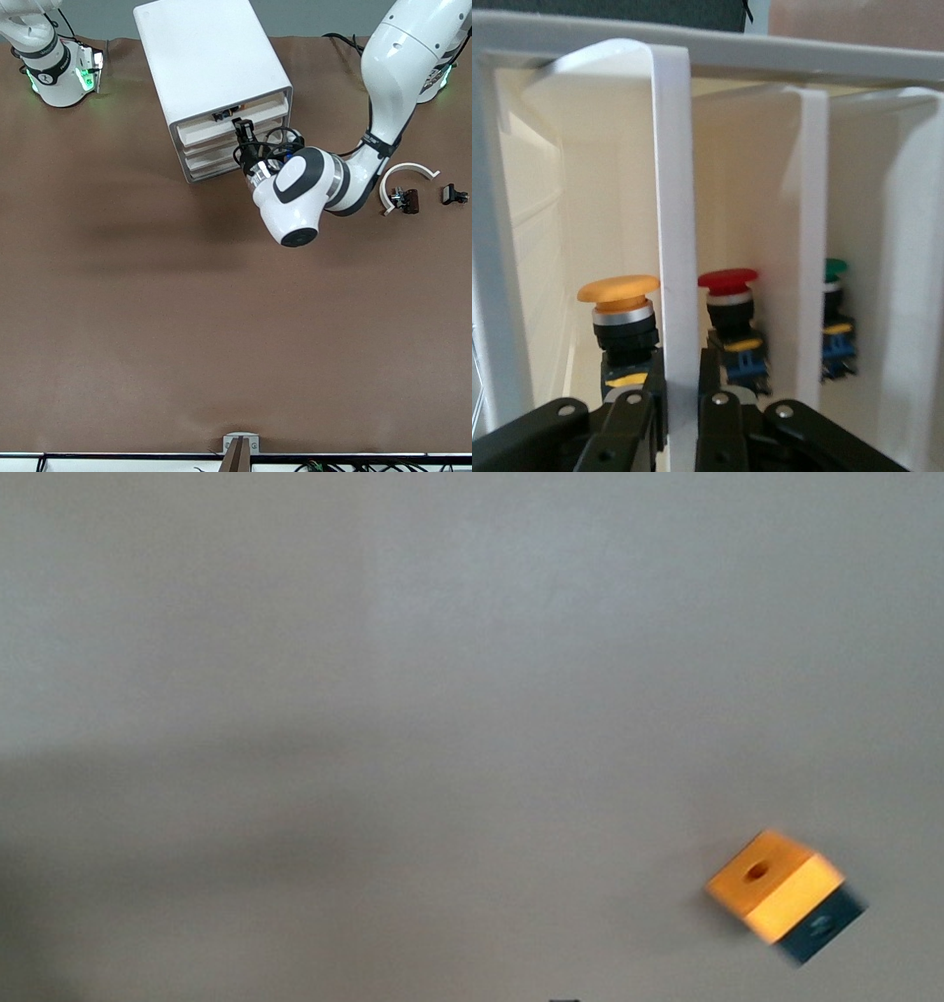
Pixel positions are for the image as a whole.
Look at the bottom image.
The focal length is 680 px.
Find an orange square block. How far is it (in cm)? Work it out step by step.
Position in the image: (778, 894)
Edge pixels: (739, 919), (810, 848)
Size in pixels = sqrt((810 - 739)^2 + (919 - 848)^2) = 100 px
Actual size ≈ 7.8 cm
Distance from the camera = focal length * actual size / size in pixels = 680 * 7.8 / 100 = 53.0 cm
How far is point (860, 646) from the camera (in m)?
0.559
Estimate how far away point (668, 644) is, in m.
0.562
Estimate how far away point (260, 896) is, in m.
0.610
